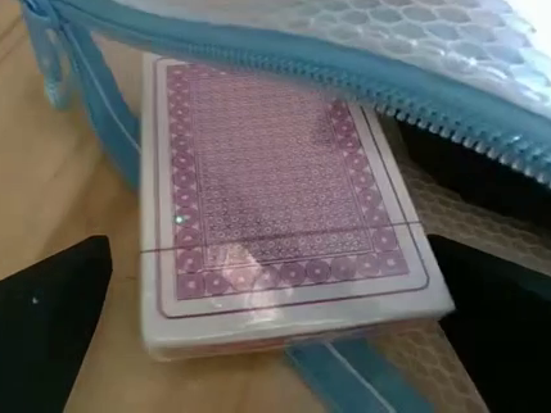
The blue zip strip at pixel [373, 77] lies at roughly 8.0 centimeters from the camera.
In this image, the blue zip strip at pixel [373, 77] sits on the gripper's right.
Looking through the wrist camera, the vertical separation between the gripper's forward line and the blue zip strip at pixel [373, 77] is 4.7 centimeters up.
